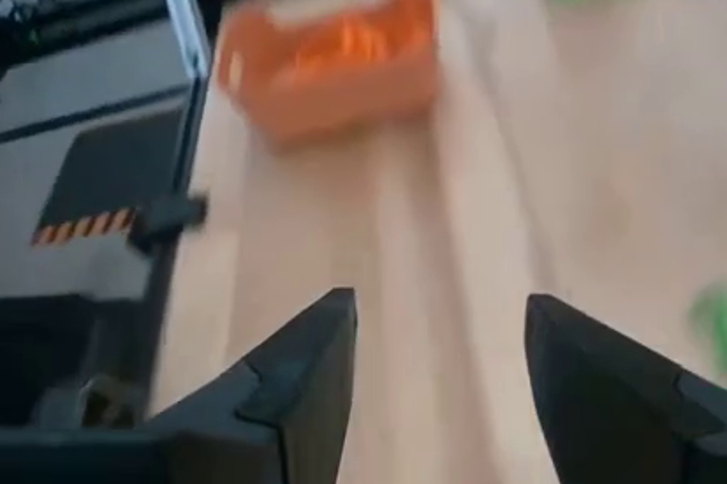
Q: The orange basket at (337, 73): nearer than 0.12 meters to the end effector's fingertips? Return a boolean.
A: false
